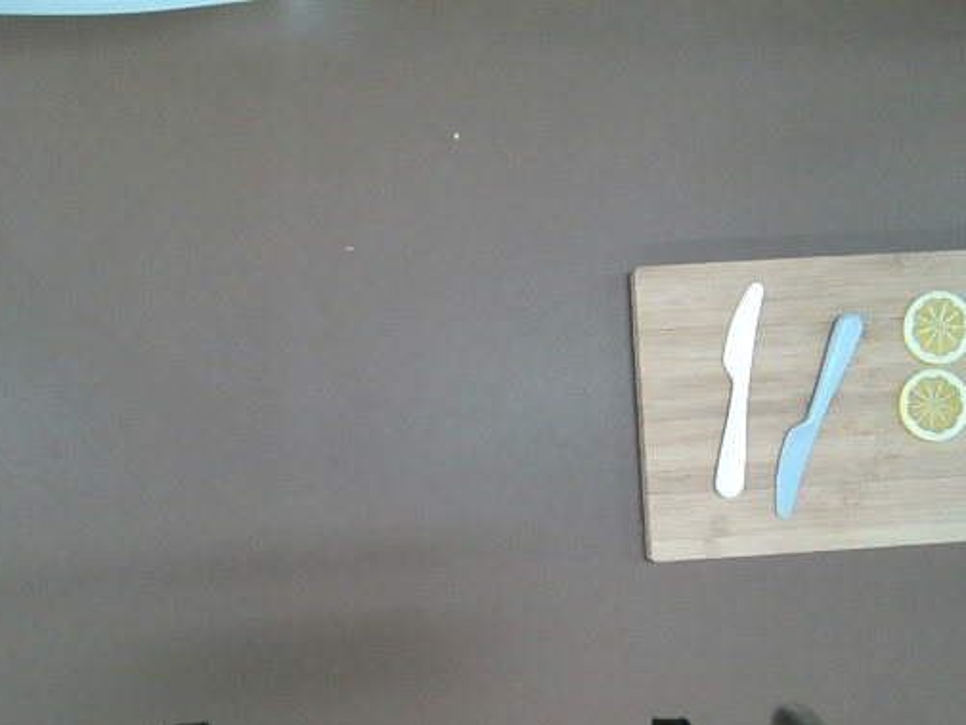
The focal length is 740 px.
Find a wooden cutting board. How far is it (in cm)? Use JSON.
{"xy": [882, 486], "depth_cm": 59.8}
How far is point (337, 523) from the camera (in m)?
0.602
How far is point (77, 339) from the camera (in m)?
0.598
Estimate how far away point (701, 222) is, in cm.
60.5
